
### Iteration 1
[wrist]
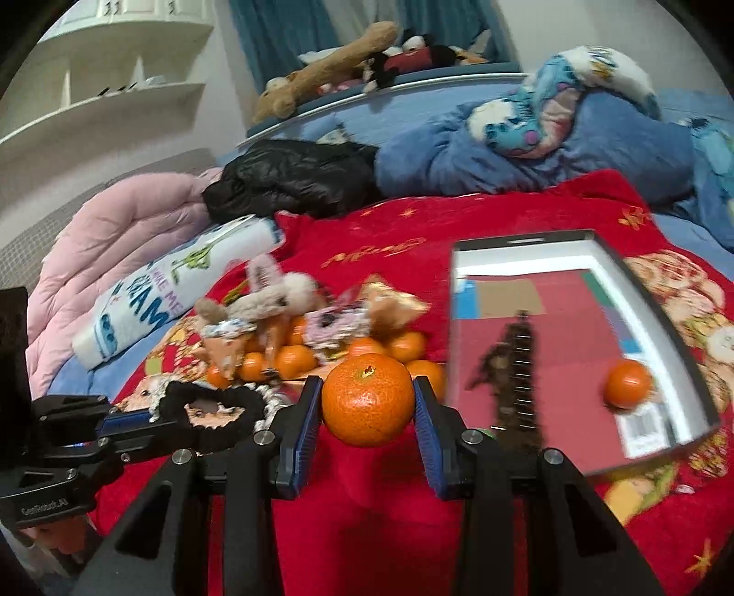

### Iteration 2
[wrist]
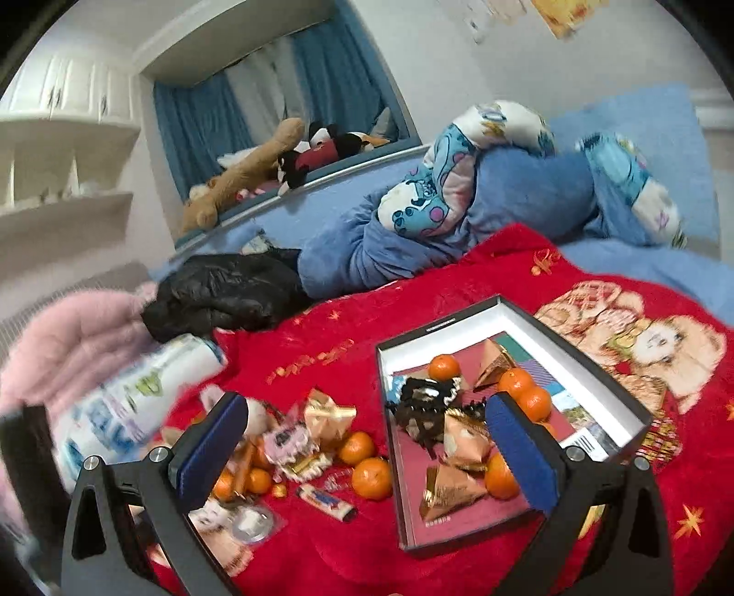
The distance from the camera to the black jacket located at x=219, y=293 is 813mm.
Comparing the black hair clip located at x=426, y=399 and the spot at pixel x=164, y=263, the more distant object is the spot at pixel x=164, y=263.
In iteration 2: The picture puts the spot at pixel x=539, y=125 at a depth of 532mm.
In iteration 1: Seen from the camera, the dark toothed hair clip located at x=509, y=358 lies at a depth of 183mm.
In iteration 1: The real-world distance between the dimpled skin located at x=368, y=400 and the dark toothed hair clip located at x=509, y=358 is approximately 132mm.
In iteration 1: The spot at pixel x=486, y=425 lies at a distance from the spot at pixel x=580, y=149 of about 630mm.
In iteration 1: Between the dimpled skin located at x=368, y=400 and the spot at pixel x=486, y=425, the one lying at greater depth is the spot at pixel x=486, y=425.
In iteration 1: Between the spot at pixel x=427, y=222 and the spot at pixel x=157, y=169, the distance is 1473mm.
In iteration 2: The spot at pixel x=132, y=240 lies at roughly 1320mm from the camera.
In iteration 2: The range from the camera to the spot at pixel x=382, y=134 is 1361mm.
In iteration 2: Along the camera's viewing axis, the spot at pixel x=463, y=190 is 655mm out.
